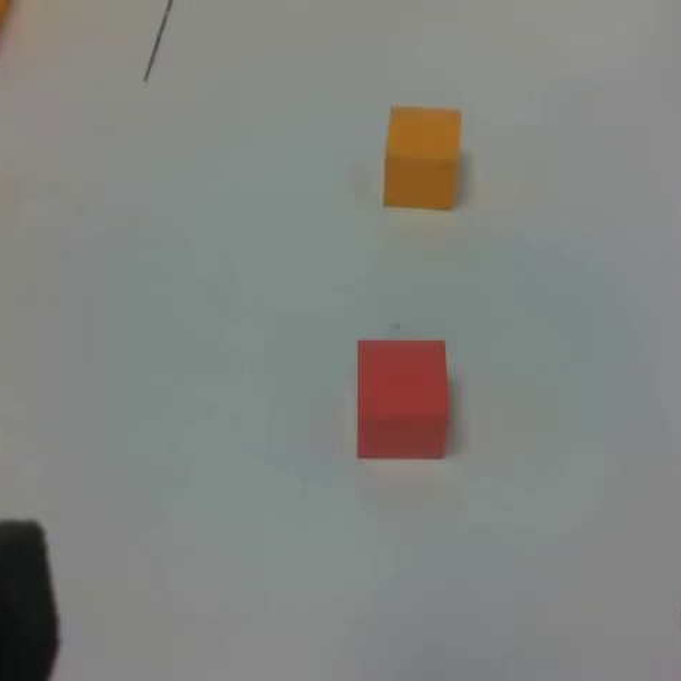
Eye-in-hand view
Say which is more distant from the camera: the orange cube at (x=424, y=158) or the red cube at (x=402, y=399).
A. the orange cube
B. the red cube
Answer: A. the orange cube
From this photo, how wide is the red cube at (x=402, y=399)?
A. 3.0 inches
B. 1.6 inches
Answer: B. 1.6 inches
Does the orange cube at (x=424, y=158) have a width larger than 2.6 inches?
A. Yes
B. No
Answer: B. No
